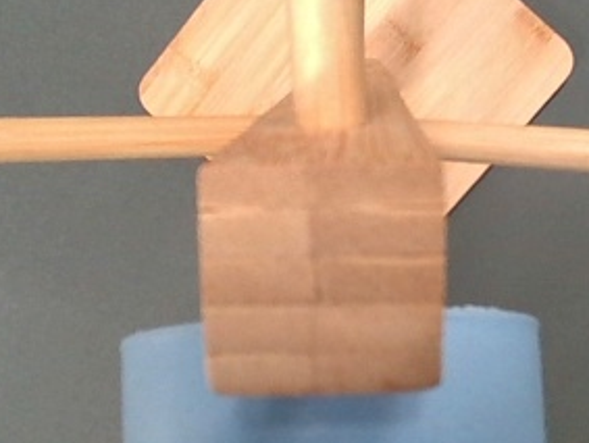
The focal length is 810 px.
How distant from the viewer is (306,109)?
0.100 m

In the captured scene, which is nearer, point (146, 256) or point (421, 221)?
point (421, 221)

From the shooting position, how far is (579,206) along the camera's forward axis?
41.5 centimetres

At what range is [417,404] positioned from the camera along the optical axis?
114 millimetres

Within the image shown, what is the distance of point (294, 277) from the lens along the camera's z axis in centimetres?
7.9

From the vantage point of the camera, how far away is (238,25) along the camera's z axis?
397 mm

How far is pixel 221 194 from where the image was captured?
7.9cm

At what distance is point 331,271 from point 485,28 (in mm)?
338

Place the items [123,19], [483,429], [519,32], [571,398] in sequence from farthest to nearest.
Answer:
[571,398] → [123,19] → [519,32] → [483,429]

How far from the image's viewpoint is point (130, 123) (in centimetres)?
18.9

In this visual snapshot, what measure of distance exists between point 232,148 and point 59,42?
357 millimetres

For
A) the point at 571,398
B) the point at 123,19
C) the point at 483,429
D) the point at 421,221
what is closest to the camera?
the point at 421,221

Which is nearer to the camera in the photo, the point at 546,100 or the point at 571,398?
the point at 546,100

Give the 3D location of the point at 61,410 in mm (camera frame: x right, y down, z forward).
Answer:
(-129, 106, 465)

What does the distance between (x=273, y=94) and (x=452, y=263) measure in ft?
0.424

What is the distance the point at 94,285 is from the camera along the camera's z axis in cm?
44.6

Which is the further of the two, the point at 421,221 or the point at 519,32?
the point at 519,32

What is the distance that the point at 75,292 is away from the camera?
0.448 m

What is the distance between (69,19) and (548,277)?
28.1 cm

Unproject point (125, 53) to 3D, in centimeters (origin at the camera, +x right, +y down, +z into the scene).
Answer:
(-8.4, -8.5, 41.7)

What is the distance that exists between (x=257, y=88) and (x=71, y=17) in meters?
0.100

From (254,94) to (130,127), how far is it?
0.220m

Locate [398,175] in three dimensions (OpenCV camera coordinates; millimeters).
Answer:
(10, -5, 79)
